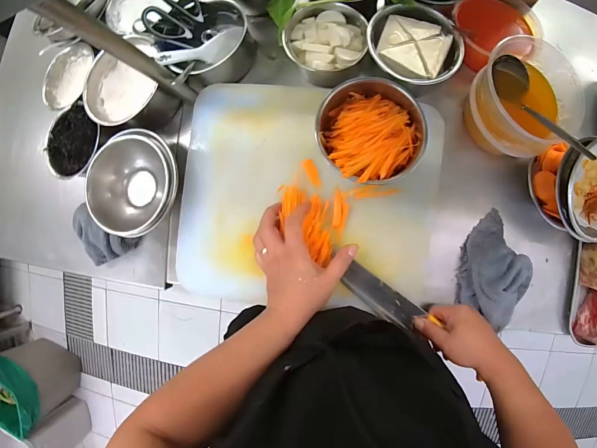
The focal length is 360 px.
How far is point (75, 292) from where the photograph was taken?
154.9 cm

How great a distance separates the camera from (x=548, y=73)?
1.308 feet

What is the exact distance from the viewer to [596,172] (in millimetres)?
404

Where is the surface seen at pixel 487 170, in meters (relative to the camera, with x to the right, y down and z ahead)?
(0.306, -0.095, 0.533)

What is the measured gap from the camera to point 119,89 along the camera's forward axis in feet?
1.893

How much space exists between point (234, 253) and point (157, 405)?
0.887 ft

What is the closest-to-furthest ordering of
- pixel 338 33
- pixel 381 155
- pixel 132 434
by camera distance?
pixel 132 434 < pixel 381 155 < pixel 338 33

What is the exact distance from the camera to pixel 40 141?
63.3cm

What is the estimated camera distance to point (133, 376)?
155.6cm

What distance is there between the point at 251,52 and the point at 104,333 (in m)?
1.539

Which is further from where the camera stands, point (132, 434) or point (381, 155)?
point (381, 155)

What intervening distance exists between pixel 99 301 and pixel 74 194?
1143mm

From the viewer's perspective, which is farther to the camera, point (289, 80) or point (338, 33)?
point (289, 80)

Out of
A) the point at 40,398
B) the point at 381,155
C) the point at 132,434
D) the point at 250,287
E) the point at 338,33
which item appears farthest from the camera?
the point at 40,398

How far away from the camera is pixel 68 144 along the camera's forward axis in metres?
0.536

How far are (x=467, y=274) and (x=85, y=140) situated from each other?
0.663 meters

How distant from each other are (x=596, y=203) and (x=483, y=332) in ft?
0.905

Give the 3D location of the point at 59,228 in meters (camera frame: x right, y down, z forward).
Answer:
(-0.507, -0.006, 0.652)

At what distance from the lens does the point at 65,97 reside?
58.6cm

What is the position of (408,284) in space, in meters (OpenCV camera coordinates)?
(0.169, 0.090, 0.532)

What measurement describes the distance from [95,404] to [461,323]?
6.302ft

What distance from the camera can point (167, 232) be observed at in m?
0.614
